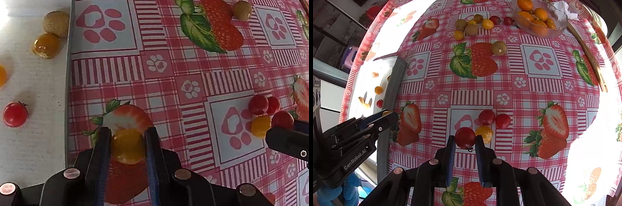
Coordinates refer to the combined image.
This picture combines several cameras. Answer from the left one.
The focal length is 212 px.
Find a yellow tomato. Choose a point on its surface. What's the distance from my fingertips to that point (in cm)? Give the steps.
Where the fingertips would meet: at (127, 134), depth: about 13.1 cm
Yellow tomato: at (127, 146), depth: about 11.4 cm
Ahead = object depth - fingertip depth = 11.4 - 13.1 = -1.7 cm
Right of the fingertips: about 0.0 cm
Down from the fingertips: about 0.3 cm
Straight-line distance = sqrt(ahead^2 + right^2 + down^2) = sqrt((-1.7)^2 + 0.0^2 + 0.3^2) = 1.7 cm
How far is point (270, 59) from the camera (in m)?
0.229
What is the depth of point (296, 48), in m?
0.248
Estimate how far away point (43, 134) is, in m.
0.159
